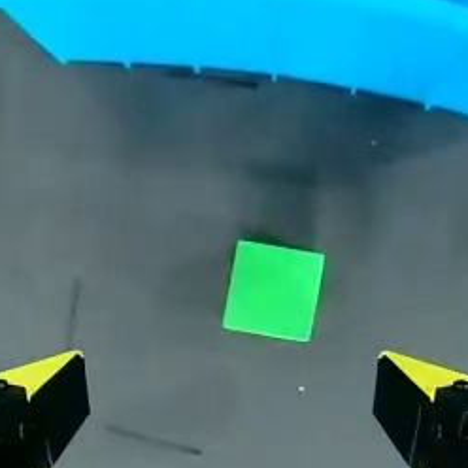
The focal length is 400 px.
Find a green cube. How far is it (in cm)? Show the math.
Location: (276, 280)
Opposite edges: (231, 284), (318, 299)
Size in the image = √((318 - 231)² + (299 - 284)²) = 88 px
Real size ≈ 2.9 cm
Depth = focal length · real size / size in the image = 400 · 2.9 / 88 = 13.2 cm
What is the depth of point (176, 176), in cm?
16.6
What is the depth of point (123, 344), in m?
0.16
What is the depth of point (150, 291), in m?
0.16
